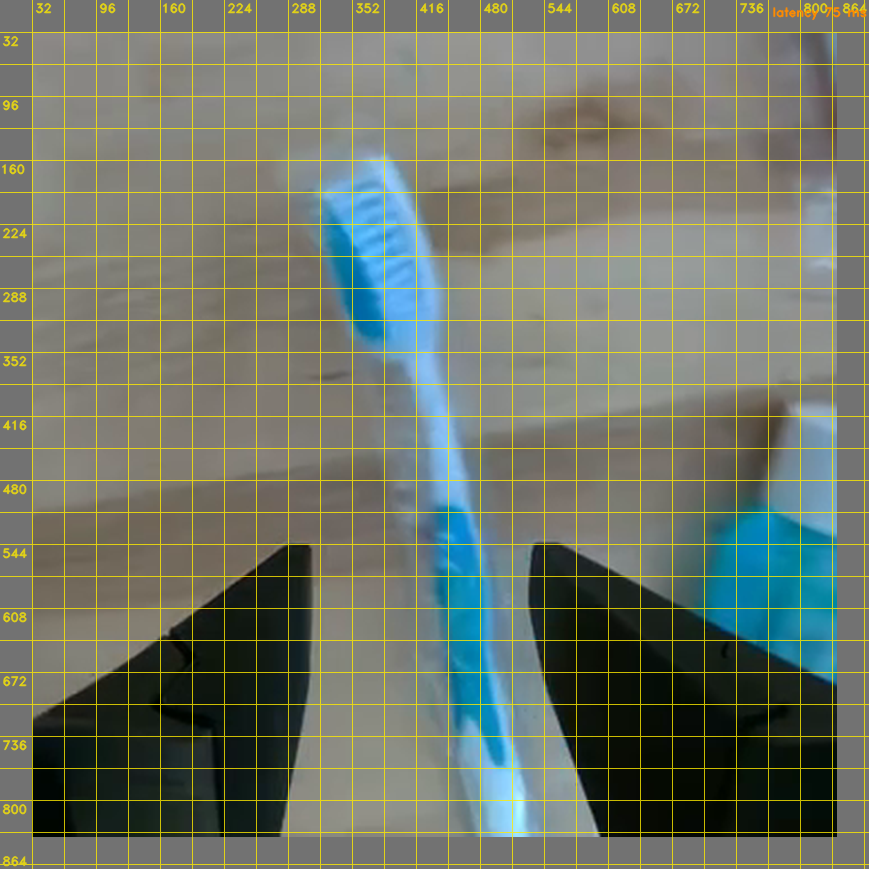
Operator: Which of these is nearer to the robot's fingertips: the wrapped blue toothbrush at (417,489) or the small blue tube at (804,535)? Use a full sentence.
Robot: Of the wrapped blue toothbrush at (417,489) and the small blue tube at (804,535), the manipulator's fingertips sit nearer to the wrapped blue toothbrush.
